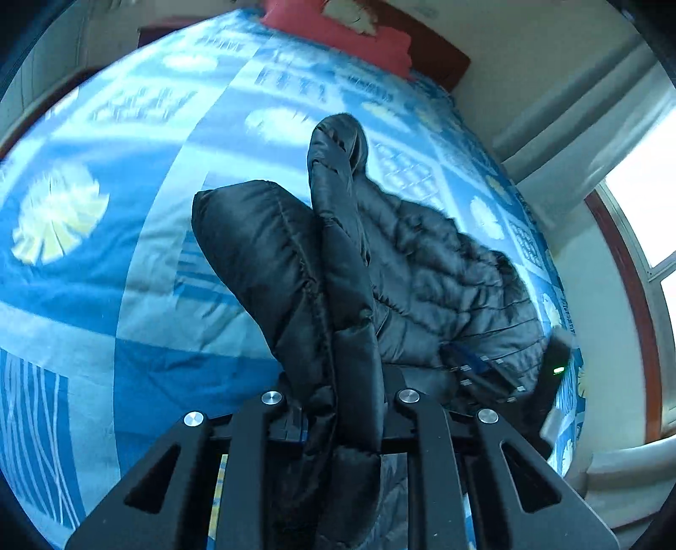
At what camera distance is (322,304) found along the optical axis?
101 millimetres

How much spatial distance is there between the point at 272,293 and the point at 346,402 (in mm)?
54

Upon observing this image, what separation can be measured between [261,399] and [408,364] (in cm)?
18.7

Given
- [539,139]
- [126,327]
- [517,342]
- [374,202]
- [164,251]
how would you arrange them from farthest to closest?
[539,139] > [517,342] > [374,202] > [164,251] > [126,327]

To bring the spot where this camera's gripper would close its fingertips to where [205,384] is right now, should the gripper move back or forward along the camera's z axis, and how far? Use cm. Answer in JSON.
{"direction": "forward", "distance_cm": 3.8}

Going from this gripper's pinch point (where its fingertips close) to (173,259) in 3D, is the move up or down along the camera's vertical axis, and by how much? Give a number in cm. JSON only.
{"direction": "up", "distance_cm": 5.5}

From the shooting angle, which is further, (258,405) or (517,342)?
(517,342)

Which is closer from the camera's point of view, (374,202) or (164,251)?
(164,251)

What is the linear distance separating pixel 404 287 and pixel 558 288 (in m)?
0.830

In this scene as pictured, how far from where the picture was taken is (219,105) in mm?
310

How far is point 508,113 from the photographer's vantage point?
908mm

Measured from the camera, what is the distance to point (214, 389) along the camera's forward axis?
0.170m

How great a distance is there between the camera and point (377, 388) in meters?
0.082

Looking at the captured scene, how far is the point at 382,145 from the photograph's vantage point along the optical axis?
1.551 ft

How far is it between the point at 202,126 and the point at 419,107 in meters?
0.830

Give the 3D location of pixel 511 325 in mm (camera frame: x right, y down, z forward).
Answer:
(261, 65, 335)

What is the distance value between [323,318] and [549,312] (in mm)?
764

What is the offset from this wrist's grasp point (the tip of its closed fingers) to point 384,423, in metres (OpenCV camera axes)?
(0.015, 0.012, -0.053)

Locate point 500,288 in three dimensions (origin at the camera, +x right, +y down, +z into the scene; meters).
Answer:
(0.267, 0.009, 0.379)

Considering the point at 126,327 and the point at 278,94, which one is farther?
the point at 278,94

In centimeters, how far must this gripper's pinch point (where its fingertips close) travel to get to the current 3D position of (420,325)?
15.9

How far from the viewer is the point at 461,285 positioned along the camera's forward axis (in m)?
0.322

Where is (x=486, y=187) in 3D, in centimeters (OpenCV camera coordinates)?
(46.6, -30.7, 70.0)

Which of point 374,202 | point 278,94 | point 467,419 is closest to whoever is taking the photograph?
point 467,419

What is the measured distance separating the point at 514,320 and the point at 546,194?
693 millimetres

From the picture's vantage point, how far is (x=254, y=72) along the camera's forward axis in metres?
0.413

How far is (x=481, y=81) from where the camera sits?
107.9cm
